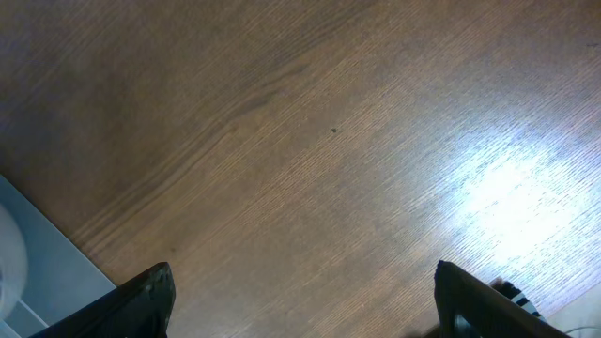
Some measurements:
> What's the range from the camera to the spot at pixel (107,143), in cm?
33.3 centimeters
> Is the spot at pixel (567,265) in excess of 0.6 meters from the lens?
no
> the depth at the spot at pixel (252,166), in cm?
32.8 centimeters
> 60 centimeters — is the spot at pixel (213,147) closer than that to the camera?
yes
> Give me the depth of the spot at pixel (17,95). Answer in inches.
13.1 inches
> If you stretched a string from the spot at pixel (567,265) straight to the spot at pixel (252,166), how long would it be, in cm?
35.3 centimeters
